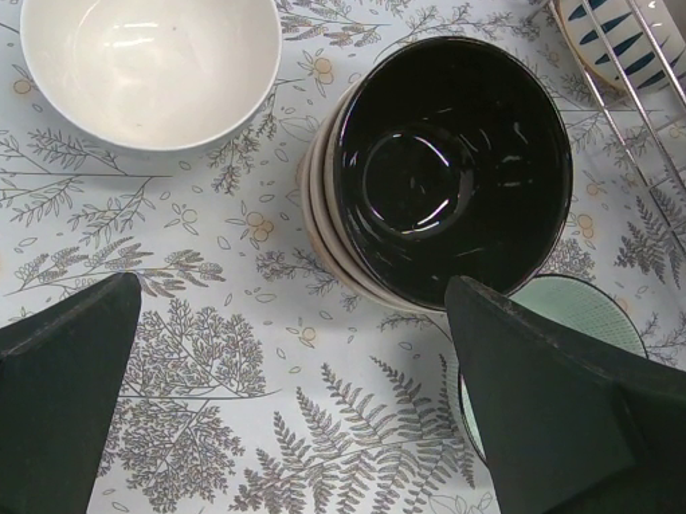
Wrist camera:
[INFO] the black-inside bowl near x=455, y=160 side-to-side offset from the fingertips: 79 mm right
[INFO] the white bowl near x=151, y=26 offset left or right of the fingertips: 79 mm left
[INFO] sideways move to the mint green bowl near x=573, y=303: 151 mm right
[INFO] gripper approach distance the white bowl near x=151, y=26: 183 mm
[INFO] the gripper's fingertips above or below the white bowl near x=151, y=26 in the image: below
